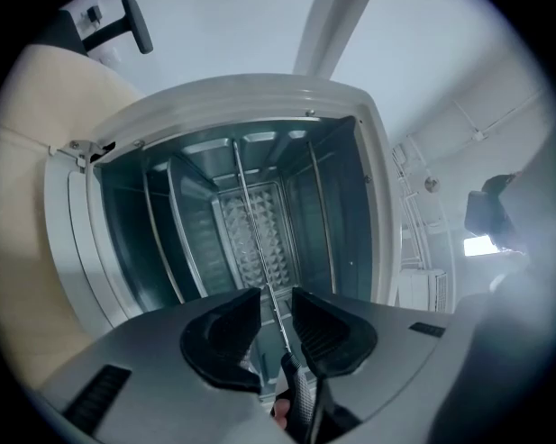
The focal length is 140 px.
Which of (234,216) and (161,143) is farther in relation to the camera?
(234,216)

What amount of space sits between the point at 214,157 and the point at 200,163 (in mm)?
21

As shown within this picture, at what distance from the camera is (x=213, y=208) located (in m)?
0.275

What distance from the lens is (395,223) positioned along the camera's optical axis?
3.98 inches

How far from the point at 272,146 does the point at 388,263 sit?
0.552 feet

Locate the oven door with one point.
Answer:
(69, 224)

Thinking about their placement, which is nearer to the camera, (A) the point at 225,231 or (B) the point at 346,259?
(B) the point at 346,259

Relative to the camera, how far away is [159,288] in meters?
0.109

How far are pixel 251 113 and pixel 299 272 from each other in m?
0.355

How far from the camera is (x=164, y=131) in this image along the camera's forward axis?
0.201 feet

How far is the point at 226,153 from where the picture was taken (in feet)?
0.400

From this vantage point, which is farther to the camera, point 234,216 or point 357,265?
point 234,216

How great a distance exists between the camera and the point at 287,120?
89 millimetres

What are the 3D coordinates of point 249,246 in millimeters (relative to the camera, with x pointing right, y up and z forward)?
(-70, -60, 325)

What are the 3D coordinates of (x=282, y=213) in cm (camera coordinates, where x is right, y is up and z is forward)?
(1.1, 2.0, 33.8)

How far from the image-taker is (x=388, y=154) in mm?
93

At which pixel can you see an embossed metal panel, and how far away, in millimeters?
(250, 238), 325 millimeters

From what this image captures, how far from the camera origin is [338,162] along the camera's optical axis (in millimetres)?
130

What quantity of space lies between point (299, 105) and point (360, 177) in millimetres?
81
